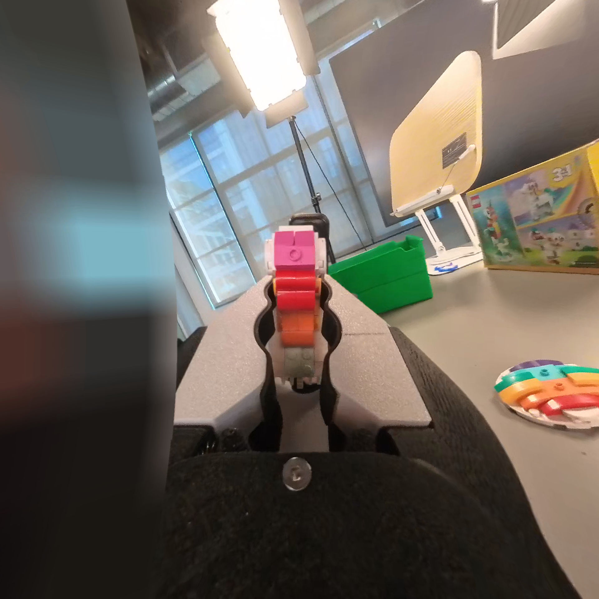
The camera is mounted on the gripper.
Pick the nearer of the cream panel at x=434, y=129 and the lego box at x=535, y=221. It looks like the lego box is nearer.
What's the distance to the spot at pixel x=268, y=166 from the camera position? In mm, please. Depth: 2965 millimetres.
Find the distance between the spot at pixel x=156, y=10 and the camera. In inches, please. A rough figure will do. Somewhere near 75 inches.
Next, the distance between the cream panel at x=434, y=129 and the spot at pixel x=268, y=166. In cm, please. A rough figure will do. I'd say 278 centimetres.
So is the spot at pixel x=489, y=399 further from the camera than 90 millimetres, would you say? Yes
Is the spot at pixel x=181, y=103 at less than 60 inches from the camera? No
